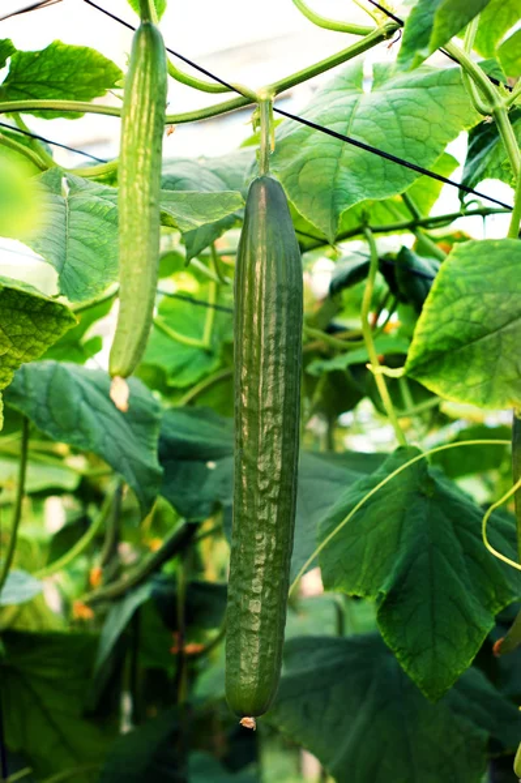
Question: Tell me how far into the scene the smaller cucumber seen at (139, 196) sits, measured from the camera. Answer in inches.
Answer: It's 31.4 inches away.

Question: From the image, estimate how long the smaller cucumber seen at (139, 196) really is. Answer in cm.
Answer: Roughly 20.6 centimetres at its longest.

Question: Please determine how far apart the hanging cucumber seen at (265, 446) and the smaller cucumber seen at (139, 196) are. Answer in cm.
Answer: Roughly 19.8 centimetres in a straight line.

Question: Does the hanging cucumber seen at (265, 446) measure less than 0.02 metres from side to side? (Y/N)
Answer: N.

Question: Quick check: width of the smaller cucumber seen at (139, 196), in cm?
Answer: Looks like 2.3 centimetres.

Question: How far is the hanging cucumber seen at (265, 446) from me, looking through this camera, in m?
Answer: About 0.905 metres from the camera.

